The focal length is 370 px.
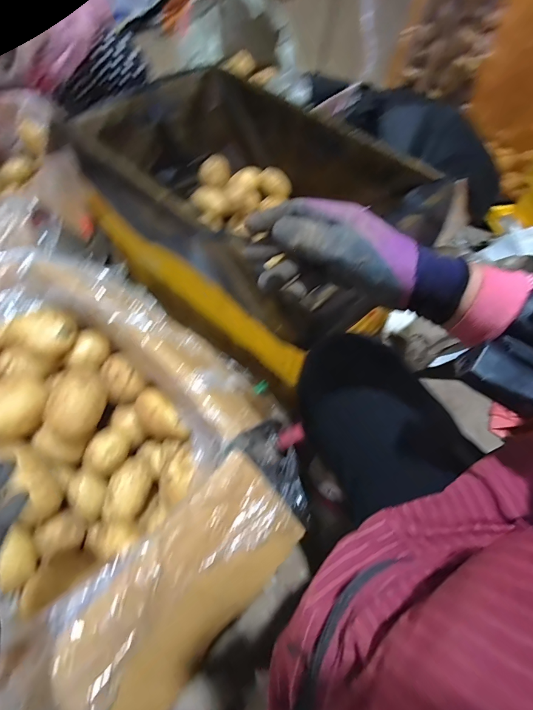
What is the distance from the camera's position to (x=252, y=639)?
64.1cm

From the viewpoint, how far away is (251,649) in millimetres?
633

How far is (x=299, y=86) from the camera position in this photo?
912mm

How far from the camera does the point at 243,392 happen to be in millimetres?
571

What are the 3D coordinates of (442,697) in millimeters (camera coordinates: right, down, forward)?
(85, 166, 178)

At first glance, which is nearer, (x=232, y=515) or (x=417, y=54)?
(x=232, y=515)

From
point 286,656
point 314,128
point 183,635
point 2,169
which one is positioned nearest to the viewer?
point 286,656

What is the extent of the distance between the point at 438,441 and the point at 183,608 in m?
0.323

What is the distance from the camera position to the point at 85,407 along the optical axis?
531 mm

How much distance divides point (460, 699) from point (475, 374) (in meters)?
0.188

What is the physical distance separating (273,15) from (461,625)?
118.6cm

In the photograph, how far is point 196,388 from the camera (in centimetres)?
47.8

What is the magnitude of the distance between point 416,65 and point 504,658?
181.5cm

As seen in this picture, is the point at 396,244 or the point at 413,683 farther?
the point at 396,244

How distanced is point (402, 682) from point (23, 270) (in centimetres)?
68.1

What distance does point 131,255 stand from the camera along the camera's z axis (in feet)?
2.786

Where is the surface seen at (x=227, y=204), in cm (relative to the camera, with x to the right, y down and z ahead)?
(-8.2, -32.0, 78.5)

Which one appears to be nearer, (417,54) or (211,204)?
(211,204)

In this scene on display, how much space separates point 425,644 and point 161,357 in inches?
15.88

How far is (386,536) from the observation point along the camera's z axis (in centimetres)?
35.6

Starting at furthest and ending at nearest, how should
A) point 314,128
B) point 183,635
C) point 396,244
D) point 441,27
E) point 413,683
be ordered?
point 441,27 > point 314,128 > point 183,635 > point 396,244 > point 413,683

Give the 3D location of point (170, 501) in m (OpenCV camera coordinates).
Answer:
(-0.123, 0.188, 0.472)

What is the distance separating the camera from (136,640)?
1.168 ft
